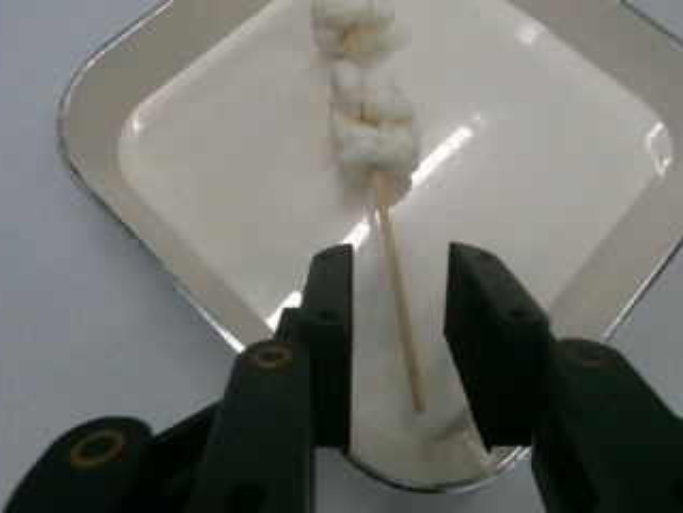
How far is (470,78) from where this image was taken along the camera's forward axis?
0.15 metres

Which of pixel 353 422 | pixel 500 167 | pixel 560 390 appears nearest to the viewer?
pixel 560 390

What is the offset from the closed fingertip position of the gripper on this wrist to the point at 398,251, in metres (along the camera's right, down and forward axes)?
(0.004, -0.009, 0.019)

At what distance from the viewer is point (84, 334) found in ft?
0.41

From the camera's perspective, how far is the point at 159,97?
0.475ft

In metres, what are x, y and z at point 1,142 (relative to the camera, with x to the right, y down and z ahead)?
(-0.103, -0.035, 0.142)

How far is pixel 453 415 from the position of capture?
0.393 ft

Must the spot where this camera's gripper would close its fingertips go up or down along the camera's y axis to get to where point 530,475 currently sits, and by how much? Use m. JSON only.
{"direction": "down", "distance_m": 0.049}

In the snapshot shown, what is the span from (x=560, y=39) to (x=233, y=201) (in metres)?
0.12

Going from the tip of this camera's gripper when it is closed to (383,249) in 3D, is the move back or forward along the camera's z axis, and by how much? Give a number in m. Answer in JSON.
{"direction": "forward", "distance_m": 0.019}

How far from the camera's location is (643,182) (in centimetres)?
14.0

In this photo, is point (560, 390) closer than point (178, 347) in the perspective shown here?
Yes

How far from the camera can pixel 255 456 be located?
5.2 cm

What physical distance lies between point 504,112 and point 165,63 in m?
0.11

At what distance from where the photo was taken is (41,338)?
4.94 inches

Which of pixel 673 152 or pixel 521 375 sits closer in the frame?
pixel 521 375

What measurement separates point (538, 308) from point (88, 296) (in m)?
0.12

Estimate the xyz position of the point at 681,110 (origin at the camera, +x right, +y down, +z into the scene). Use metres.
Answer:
(0.106, -0.045, 0.140)

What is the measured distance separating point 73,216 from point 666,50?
7.20 inches

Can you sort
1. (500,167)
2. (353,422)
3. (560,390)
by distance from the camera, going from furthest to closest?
(500,167) → (353,422) → (560,390)

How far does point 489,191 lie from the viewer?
0.14 meters

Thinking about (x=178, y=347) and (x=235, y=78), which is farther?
(x=235, y=78)

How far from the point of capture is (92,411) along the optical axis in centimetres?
12.0

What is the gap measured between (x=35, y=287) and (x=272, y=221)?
6.8cm

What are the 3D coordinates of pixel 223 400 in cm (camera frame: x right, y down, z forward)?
(-1.5, 1.9, 6.1)

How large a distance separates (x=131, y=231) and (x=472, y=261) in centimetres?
8.2

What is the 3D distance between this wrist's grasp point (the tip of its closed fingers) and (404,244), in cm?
2.3
